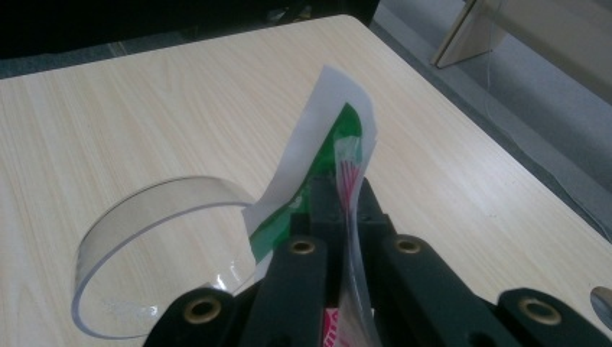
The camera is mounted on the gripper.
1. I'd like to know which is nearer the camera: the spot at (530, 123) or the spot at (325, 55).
the spot at (325, 55)
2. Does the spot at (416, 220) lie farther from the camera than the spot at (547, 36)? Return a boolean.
false
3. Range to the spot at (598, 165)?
138.0 centimeters
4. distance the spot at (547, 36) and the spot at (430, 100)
112.5 centimeters
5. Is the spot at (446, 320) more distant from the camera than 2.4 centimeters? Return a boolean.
true
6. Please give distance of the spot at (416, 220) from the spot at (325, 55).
27.4 centimeters
